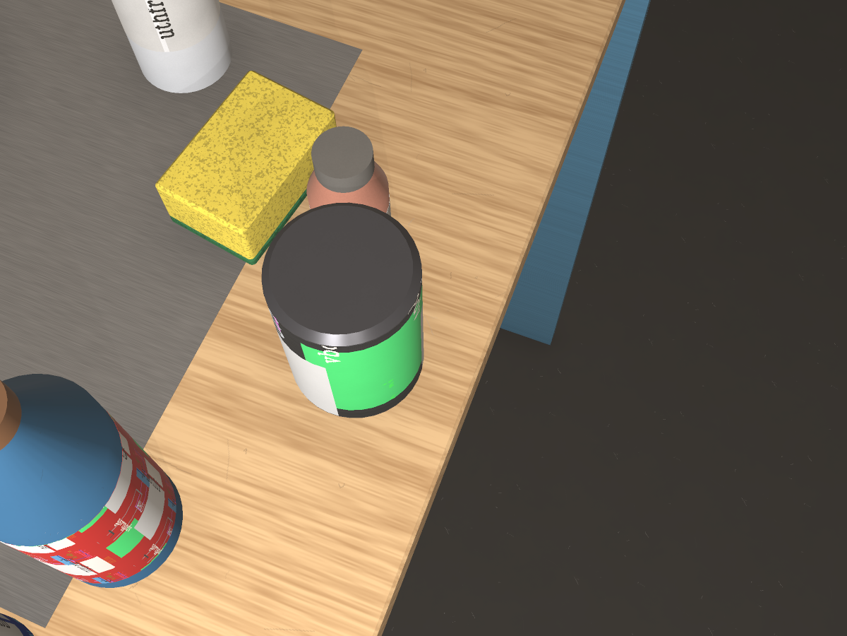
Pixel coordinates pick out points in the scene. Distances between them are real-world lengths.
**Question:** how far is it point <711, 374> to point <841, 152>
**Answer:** 47.4 cm

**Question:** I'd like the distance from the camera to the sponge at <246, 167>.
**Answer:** 55.1 cm

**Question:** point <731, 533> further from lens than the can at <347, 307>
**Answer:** yes

